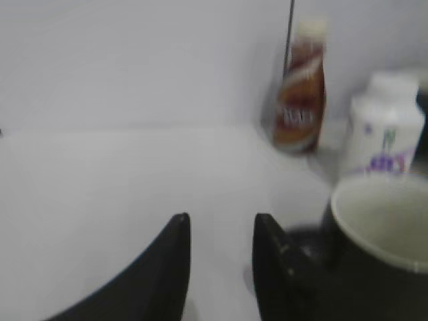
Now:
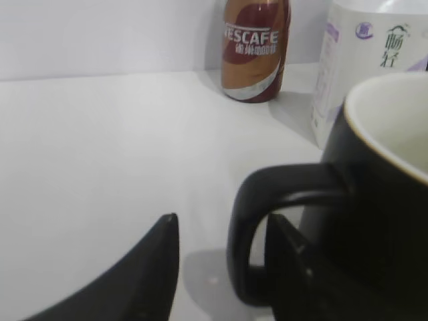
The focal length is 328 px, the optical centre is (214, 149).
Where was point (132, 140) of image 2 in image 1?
[210, 180]
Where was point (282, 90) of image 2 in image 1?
[320, 144]
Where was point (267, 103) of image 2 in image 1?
[306, 155]
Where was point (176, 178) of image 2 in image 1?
[239, 210]
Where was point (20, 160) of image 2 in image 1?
[144, 188]
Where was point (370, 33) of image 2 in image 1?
[372, 131]
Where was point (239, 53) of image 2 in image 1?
[286, 121]
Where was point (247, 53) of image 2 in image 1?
[292, 122]
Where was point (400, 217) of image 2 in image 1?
[344, 254]
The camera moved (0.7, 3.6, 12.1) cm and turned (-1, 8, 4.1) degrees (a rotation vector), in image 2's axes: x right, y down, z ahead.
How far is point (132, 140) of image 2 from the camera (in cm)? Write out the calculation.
Match in image 1: (210, 180)
Lens distortion: small
With the camera's turn undone = (210, 180) rotated by (1, -8, -4.1) degrees = (166, 176)
Shift in y = 176 - 140 = 36 px
Pixels from centre = 176 - 149 = 27 px
Depth = (focal length * move down - pixels from centre * move ahead) / shift = (328 * 3.6 - 27 * 12.1) / 36 = (1180.8 - 326.7) / 36 = 854.1 / 36 = 23.7 cm
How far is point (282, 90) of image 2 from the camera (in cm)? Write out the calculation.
Match in image 1: (320, 144)
Lens distortion: small
With the camera's turn undone = (320, 144) rotated by (1, -8, -4.1) degrees = (271, 133)
Shift in y = 133 - 90 = 43 px
Pixels from centre = 133 - 149 = -16 px
Depth = (focal length * move down - pixels from centre * move ahead) / shift = (328 * 3.6 - (-16) * 12.1) / 43 = (1180.8 - (-193.6)) / 43 = 1374.4 / 43 = 32.0 cm
